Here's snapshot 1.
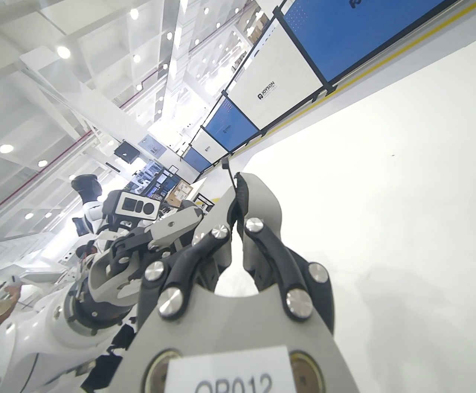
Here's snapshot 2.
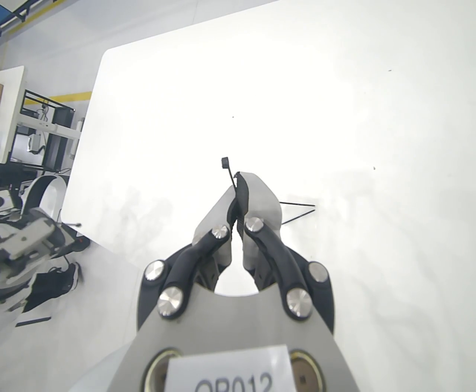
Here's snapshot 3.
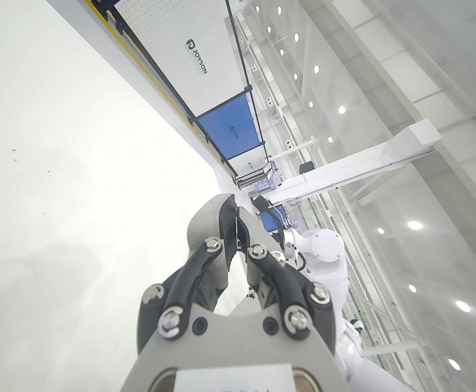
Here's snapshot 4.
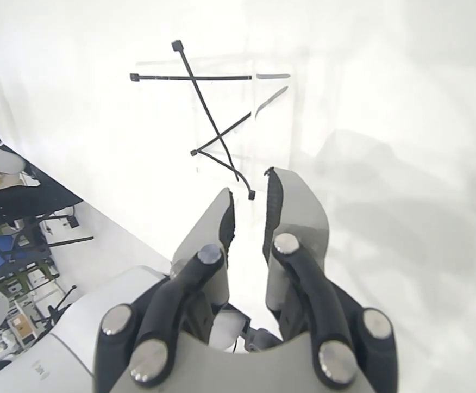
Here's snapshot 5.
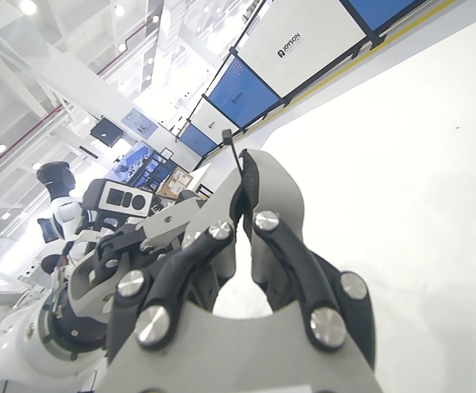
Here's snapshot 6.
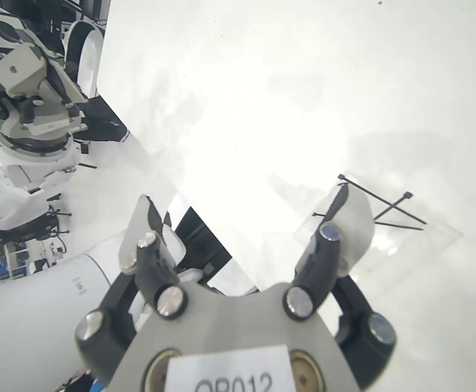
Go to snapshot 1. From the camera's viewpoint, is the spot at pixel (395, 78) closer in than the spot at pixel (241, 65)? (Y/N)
Y
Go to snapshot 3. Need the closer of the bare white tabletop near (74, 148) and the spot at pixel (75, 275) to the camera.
The spot at pixel (75, 275)
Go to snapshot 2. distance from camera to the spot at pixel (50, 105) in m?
Approximately 1.88 meters
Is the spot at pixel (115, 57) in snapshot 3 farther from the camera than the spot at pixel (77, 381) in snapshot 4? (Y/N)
Y
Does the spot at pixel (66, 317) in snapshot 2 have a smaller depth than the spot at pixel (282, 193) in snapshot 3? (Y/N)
Y
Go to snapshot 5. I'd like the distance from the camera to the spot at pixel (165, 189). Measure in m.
Approximately 1.84 meters
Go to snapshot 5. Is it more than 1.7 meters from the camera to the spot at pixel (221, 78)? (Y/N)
Y
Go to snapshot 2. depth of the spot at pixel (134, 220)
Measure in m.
Approximately 0.40 meters
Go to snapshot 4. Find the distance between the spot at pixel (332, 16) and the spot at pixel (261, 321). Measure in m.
Approximately 0.24 meters
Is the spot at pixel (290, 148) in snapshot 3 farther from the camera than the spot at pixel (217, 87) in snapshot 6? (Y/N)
Y
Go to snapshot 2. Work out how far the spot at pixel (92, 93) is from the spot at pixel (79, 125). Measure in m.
Approximately 1.73 meters
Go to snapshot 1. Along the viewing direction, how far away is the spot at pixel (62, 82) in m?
Approximately 3.96 meters
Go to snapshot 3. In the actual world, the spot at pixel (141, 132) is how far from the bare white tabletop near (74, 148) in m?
Approximately 0.18 meters
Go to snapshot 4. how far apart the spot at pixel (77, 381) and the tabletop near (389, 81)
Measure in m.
Approximately 0.56 meters
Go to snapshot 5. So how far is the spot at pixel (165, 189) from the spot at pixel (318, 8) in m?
Approximately 2.20 meters
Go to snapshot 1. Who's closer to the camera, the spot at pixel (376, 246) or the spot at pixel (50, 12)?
The spot at pixel (376, 246)
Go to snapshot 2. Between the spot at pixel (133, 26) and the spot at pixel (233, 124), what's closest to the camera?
The spot at pixel (233, 124)
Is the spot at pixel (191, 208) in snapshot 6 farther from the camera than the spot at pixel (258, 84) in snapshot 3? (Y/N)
N
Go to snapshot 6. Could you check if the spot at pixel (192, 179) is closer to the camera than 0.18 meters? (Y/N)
N
